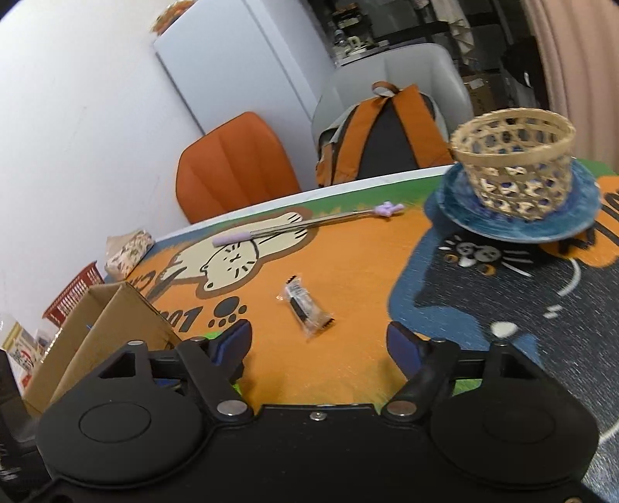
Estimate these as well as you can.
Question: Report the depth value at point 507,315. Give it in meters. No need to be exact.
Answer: The camera is 0.16 m from point 507,315.

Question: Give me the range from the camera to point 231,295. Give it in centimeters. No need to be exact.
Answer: Around 33 cm.

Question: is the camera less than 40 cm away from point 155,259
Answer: No.

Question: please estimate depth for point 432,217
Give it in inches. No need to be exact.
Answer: The camera is 11 in from point 432,217.

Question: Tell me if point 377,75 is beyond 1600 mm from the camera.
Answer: No.

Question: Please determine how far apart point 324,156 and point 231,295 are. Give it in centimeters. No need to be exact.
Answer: Estimated: 48 cm.

